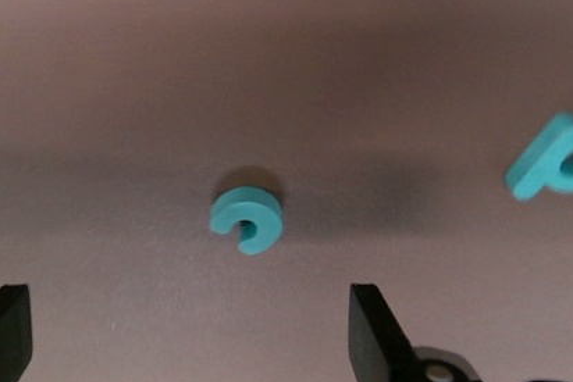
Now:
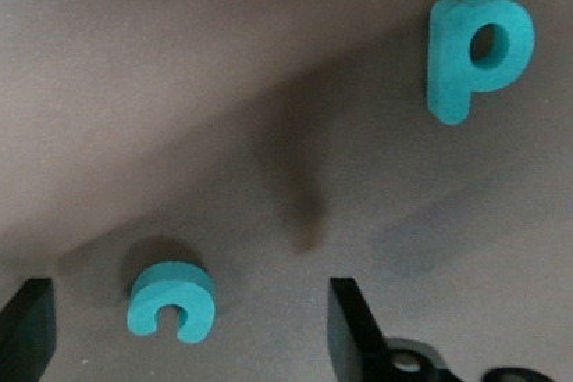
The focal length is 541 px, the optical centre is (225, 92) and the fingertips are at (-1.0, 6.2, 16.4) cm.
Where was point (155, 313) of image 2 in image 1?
[233, 222]
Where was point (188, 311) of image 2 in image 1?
[257, 230]
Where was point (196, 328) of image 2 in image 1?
[257, 244]
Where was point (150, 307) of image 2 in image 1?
[232, 216]
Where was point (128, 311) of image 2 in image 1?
[214, 212]
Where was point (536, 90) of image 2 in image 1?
out of view
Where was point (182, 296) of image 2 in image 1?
[261, 218]
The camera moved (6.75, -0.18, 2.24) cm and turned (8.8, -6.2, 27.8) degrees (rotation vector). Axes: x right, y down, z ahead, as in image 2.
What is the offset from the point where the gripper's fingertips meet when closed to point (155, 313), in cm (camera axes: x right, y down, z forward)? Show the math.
Match in image 1: (233, 222)
Lens distortion: small
Corrected for the turn = (233, 222) rotated by (-8.8, 6.2, -27.8) degrees = (376, 278)
Disparity in x = 376 - 155 = 221 px
Pixels from centre = 376 - 225 = 151 px
Depth = (focal length * move right - pixels from centre * move ahead) / disparity = (541 * 6.75 - 151 * 2.24) / 221 = (3651.75 - 338.24) / 221 = 3313.51 / 221 = 15.0 cm
Right of the camera = (x - centre x) * depth / focal length = (155 - 225) * 15.0 / 541 = -1.9 cm
Down from the camera = (y - centre y) * depth / focal length = (313 - 92) * 15.0 / 541 = 6.1 cm
Offset = (right, down, depth) - fingertips = (-1.9, 6.1, 15.0) - (-1.0, 6.2, 16.4) = (-0.9, -0.1, -1.4) cm
Between the fingers? yes
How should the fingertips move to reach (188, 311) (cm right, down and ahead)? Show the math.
Match in image 1: (257, 230)
Lens distortion: small
Corrected for the turn = (257, 230) rotated by (-8.8, 6.2, -27.8) degrees = (403, 275)
Disparity in x = 403 - 188 = 215 px
Pixels from centre = 403 - 225 = 178 px
Depth = (focal length * move right - pixels from centre * move ahead) / disparity = (541 * 6.75 - 178 * 2.24) / 215 = (3651.75 - 398.72) / 215 = 3253.03 / 215 = 15.1 cm
Right of the camera = (x - centre x) * depth / focal length = (188 - 225) * 15.1 / 541 = -1.0 cm
Down from the camera = (y - centre y) * depth / focal length = (311 - 92) * 15.1 / 541 = 6.1 cm
Offset = (right, down, depth) - fingertips = (-1.0, 6.1, 15.1) - (-1.0, 6.2, 16.4) = (0.0, -0.1, -1.3) cm
Between the fingers? yes
